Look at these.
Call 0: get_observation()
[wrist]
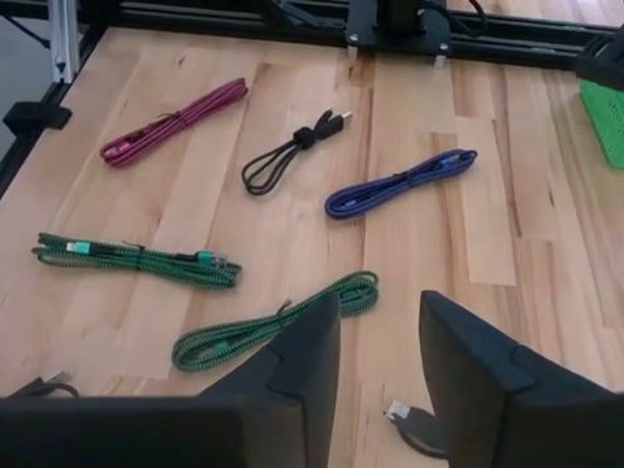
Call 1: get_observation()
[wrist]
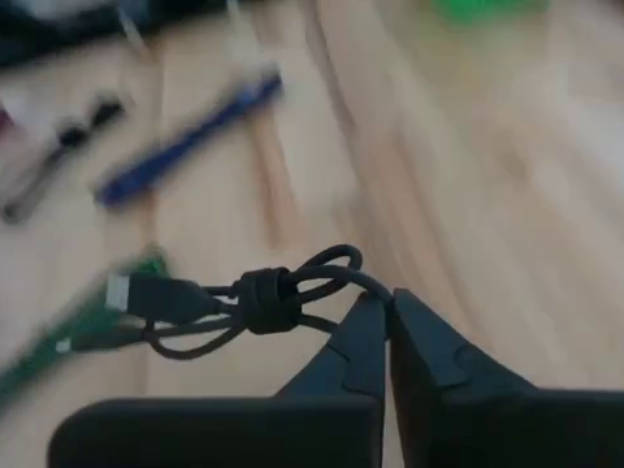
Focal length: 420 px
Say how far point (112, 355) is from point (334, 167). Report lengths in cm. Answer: My estimate is 17.2 centimetres.
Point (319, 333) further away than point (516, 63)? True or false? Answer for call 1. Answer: false
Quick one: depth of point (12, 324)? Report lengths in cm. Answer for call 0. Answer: That's 34.3 centimetres.
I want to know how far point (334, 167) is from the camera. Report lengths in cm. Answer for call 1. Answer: I'd say 28.3 centimetres.
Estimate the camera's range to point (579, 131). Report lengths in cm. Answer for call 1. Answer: It's roughly 25.5 centimetres from the lens.
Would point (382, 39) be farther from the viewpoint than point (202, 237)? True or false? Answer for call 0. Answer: true
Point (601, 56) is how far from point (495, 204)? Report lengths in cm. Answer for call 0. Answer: roughly 15.1 centimetres
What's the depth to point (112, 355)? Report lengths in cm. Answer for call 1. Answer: Somewhere near 23.5 centimetres.
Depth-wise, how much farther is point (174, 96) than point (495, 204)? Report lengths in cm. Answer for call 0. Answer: It's 7.9 centimetres deeper.
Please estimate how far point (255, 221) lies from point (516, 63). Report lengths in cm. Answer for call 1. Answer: The distance is about 22.8 centimetres.
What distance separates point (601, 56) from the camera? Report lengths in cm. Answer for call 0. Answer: Point (601, 56) sits about 33.7 centimetres away.
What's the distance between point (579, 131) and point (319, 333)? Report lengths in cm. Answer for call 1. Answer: About 20.6 centimetres apart.
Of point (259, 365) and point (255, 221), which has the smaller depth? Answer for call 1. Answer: That's point (259, 365).
